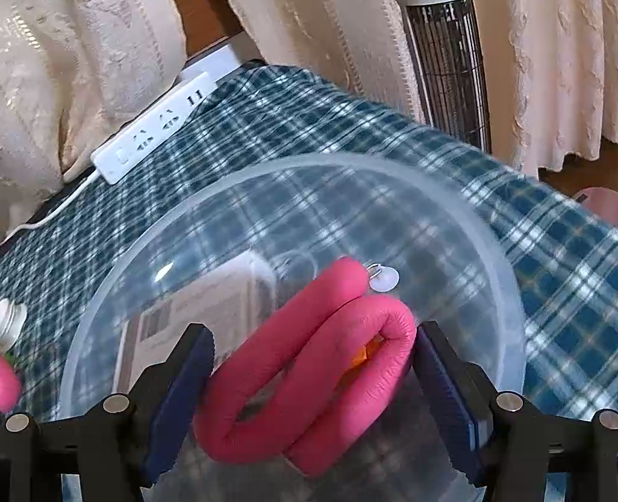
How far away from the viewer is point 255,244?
0.755ft

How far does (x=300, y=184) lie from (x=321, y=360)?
15.2 centimetres

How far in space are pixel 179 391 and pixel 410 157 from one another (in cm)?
19.5

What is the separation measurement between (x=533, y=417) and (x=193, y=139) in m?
0.392

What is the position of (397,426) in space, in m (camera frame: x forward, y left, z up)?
(0.130, -0.034, -0.069)

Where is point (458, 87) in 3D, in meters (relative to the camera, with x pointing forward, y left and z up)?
(0.514, -0.237, 0.256)

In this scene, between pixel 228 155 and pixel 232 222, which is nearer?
pixel 232 222

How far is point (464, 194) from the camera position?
18.9 centimetres

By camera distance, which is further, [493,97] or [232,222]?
[493,97]

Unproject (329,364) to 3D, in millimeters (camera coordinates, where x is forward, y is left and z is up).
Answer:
(105, -6, -33)

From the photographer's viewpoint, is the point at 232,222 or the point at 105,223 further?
the point at 105,223

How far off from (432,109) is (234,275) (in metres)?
0.499

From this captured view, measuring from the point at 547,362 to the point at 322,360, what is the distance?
91mm

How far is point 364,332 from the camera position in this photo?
109 mm

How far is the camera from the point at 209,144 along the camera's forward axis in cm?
36.0

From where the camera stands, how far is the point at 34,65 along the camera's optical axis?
337 millimetres

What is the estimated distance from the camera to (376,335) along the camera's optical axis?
0.115 metres

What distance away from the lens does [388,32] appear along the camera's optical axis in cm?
40.6

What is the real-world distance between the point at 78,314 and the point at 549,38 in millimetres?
1024

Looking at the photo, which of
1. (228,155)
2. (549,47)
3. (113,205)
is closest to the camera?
(228,155)

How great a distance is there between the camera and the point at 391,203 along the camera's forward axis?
0.670 feet

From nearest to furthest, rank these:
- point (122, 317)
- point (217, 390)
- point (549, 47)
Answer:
point (217, 390) < point (122, 317) < point (549, 47)

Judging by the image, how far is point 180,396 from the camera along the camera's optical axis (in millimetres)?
86
